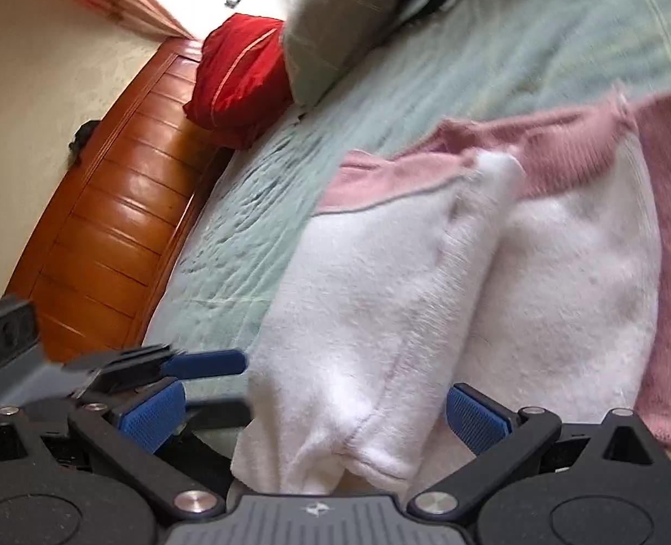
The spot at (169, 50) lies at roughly 61.6 in from the camera.
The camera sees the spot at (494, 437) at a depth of 3.7 in.
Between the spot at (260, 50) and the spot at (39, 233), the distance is 39.5 in.
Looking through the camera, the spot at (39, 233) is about 46.2 in away.
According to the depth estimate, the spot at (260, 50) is 46.0 in from the camera.
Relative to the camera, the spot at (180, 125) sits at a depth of 59.2 in.
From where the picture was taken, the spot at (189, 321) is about 30.2 in away.
